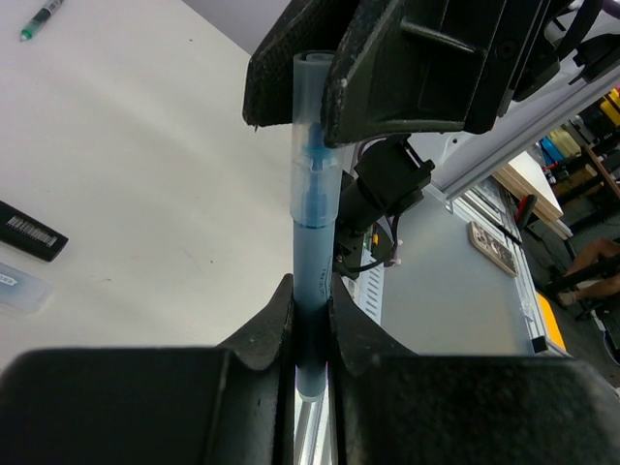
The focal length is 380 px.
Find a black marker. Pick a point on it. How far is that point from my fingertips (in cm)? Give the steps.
Where the fingertips would meet: pixel (311, 281), depth ≈ 14.9 cm
Black marker: pixel (29, 231), depth ≈ 28.2 cm
Forward = object depth - fingertip depth = 28.2 - 14.9 = 13.3 cm
Right of the fingertips ≈ -21.3 cm
Down from the fingertips ≈ -2.1 cm
Total distance = √(forward² + right² + down²) = √(13.3² + (-21.3)² + (-2.1)²) = 25.2 cm
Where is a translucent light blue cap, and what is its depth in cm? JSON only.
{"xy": [309, 107], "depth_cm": 7.9}
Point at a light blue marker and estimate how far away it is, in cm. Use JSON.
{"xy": [312, 262], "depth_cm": 10.5}
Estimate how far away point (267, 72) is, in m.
0.075
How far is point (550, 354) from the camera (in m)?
0.691
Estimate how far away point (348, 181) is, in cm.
59.7
